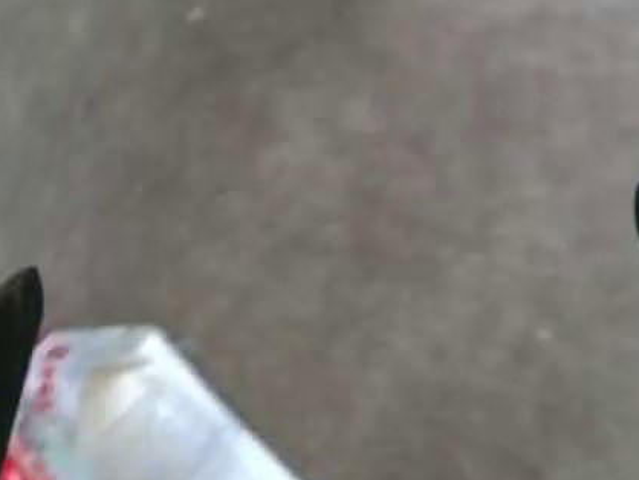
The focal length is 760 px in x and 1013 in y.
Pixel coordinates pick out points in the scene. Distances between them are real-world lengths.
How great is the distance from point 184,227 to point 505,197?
0.120 metres

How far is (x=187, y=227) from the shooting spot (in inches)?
10.97

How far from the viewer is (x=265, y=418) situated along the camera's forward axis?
26.1cm

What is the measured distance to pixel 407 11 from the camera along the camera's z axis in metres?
0.307

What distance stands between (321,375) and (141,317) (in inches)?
2.58

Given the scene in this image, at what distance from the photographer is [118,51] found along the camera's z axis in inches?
11.73

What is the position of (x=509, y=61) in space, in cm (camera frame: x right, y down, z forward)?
(7.6, -5.4, 30.1)

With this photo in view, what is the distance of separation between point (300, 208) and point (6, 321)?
171mm

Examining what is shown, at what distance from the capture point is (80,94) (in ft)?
0.959

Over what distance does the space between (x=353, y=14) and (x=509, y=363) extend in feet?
0.392

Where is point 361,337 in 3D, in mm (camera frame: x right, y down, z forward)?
(14, 25, 269)

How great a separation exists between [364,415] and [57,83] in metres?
0.154

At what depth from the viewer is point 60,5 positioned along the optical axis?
0.303 m

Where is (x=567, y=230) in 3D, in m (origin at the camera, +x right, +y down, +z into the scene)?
(0.091, -0.003, 0.282)

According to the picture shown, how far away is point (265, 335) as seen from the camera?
26.9cm

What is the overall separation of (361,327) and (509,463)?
59 millimetres

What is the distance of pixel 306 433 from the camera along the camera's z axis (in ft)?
0.852

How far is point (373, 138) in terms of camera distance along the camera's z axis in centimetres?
29.1
